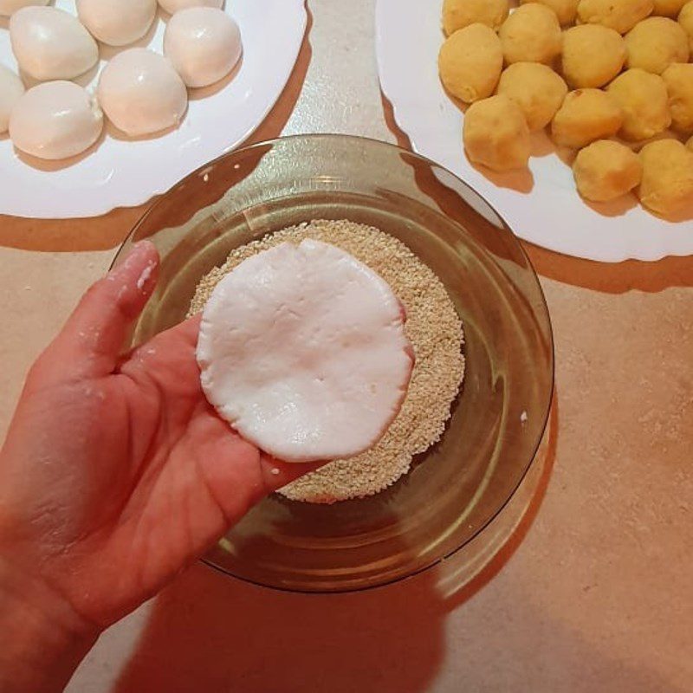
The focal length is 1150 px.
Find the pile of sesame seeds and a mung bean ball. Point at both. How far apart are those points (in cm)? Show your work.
Pile of sesame seeds: at (425, 342), depth ≈ 49.8 cm
Mung bean ball: at (471, 62), depth ≈ 51.3 cm
Offset across the image ≈ 12.6 cm
Depth offset = 51.3 − 49.8 = 1.5 cm
Distance = √(offset across the image² + depth offset²) = √(12.6² + 1.5²) = 12.7 cm
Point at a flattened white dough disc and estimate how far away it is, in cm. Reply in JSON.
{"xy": [305, 352], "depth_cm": 45.4}
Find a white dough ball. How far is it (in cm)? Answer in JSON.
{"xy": [55, 120], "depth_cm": 50.9}
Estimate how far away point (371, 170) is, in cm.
51.1
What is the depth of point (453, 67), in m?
0.517
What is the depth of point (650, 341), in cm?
51.4
